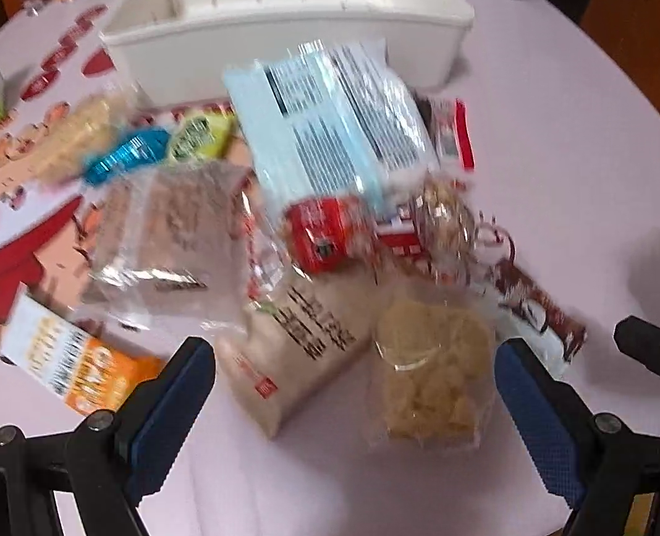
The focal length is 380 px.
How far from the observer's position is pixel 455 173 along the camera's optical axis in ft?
0.900

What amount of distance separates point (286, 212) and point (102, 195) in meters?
0.158

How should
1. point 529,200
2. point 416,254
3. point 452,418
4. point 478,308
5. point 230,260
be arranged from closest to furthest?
point 452,418, point 230,260, point 478,308, point 416,254, point 529,200

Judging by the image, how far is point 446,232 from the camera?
21.7cm

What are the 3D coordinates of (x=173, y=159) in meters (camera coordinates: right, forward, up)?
(-0.111, 0.245, 0.075)

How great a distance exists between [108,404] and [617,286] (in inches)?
13.73

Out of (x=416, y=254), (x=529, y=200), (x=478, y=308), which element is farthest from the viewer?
(x=529, y=200)

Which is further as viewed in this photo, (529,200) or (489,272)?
(529,200)

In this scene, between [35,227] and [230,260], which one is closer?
[230,260]

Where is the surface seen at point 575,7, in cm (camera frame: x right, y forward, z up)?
(180.8, 188.1, 190.5)

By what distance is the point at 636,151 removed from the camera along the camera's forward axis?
320 millimetres

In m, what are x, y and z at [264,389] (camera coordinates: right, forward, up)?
(-0.034, 0.184, -0.061)

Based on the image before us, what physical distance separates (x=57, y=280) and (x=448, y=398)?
0.253 m

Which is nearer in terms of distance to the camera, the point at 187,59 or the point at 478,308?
the point at 478,308

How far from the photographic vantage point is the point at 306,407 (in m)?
0.191

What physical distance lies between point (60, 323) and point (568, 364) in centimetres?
31.2

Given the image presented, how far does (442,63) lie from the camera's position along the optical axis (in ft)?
0.954

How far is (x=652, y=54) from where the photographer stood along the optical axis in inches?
44.41

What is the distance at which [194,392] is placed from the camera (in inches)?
3.78

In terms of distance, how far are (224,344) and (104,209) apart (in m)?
0.106

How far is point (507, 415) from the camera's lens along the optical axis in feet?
0.628

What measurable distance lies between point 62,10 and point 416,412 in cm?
79.0

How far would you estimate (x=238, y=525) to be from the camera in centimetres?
15.9
